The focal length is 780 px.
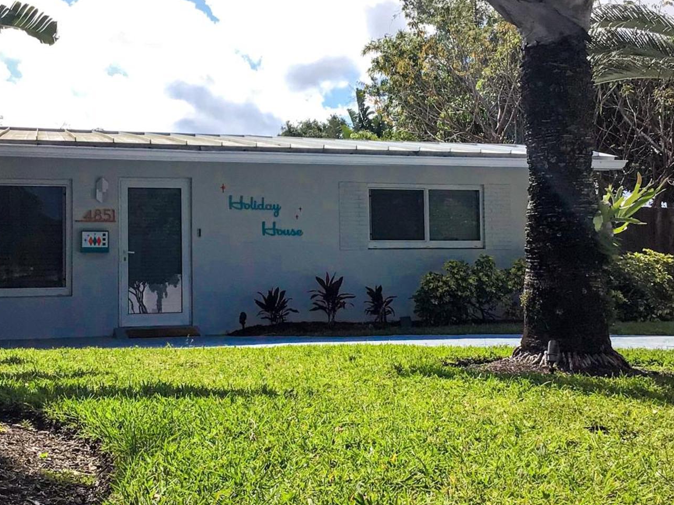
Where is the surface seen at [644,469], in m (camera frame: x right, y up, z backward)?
(1.62, -1.15, -4.19)

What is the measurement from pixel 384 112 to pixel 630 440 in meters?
26.0

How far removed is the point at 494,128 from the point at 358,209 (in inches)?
584

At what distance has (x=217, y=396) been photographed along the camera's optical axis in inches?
229

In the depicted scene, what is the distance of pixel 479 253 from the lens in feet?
45.2

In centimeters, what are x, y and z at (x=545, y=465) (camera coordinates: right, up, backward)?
(110, -113, -418)

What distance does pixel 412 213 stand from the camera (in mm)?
13498

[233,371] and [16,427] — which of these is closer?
[16,427]

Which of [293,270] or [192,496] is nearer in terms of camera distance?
[192,496]

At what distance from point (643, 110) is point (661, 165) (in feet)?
7.17

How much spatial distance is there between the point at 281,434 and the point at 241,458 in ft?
1.76

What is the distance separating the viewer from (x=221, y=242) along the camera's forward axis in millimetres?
12265

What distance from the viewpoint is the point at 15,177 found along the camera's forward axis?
11260 millimetres

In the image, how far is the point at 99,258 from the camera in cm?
1159

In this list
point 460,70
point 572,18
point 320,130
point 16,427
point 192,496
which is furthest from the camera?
point 320,130

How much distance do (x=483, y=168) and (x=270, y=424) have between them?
9.59 m

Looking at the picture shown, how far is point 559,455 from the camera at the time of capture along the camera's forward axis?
4380 mm

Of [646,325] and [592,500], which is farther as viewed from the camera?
[646,325]

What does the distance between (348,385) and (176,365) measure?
214 cm

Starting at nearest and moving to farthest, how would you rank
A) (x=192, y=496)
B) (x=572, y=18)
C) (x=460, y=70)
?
(x=192, y=496) → (x=572, y=18) → (x=460, y=70)

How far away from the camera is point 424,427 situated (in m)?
4.94

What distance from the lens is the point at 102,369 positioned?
24.3 feet

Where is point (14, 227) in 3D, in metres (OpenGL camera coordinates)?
(-4.77, 0.37, -11.29)
